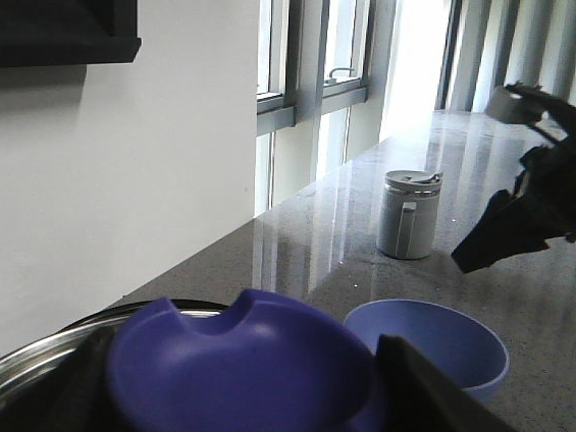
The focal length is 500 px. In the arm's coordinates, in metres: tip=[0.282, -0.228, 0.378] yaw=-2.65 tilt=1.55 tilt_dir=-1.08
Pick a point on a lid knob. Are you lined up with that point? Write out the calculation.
Lid knob: pixel (240, 367)
Where the gripper would land, going straight down: (248, 366)
Error right in the picture ≈ -0.002 m
Error up in the picture ≈ -0.009 m
Picture right, in the arm's axes = (cos(yaw), sin(yaw)) = (cos(-2.65), sin(-2.65)) = (-0.882, -0.472)
Picture up, in the arm's axes = (-sin(yaw), cos(yaw)) = (0.472, -0.882)
Move = error right × picture right + error up × picture up = -0.002 × (-0.882, -0.472) + (-0.009) × (0.472, -0.882) = (-0.002, 0.009) m
Target = tip + move = (0.282, -0.228) + (-0.002, 0.009) = (0.280, -0.219) m
Distance to move = √((-0.002)² + 0.009²) = 0.009 m
Lined up (within 0.02 m)? 0.009 < 0.02, so yes
